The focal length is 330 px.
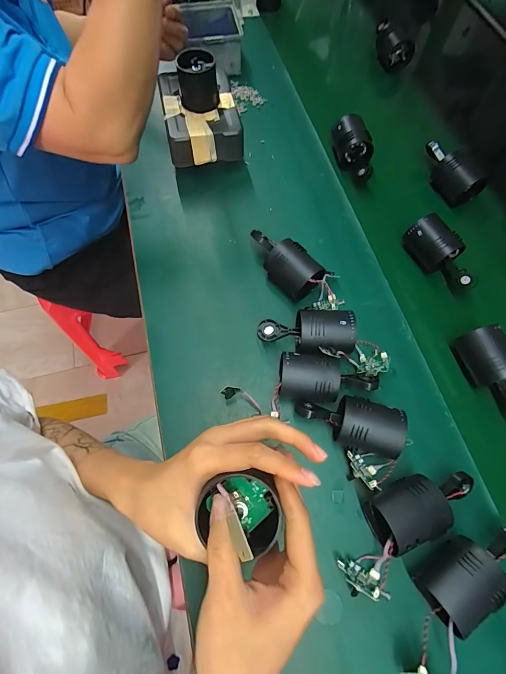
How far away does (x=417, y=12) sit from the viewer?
90.1cm

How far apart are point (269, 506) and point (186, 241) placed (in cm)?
40.4

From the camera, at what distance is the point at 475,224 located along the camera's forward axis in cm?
57.8

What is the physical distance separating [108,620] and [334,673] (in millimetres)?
229

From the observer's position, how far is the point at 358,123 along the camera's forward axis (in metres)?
0.56

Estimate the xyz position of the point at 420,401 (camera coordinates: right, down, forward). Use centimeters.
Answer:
(21.2, 8.2, 41.8)

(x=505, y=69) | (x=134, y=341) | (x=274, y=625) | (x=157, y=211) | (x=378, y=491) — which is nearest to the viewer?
(x=274, y=625)

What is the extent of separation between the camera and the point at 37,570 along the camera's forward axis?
0.675 feet

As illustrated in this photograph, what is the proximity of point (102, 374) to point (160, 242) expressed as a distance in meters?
0.84

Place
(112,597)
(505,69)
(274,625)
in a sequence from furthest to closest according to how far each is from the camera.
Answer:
(505,69) → (112,597) → (274,625)

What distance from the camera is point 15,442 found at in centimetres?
24.9

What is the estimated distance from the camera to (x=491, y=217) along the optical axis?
562 mm

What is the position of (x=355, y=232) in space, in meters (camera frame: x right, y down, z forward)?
(0.161, -0.165, 0.517)

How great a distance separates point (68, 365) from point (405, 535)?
1.21 meters

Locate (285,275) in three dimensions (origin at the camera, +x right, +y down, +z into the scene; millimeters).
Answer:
(42, -80, 428)

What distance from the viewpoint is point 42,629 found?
0.629 ft

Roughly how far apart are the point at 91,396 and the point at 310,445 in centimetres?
111.9

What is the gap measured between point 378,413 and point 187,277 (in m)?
0.32

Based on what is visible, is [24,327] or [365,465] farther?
[24,327]

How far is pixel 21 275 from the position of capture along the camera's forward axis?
62.9 centimetres

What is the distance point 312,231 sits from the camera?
0.51 m

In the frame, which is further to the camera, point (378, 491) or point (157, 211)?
point (157, 211)
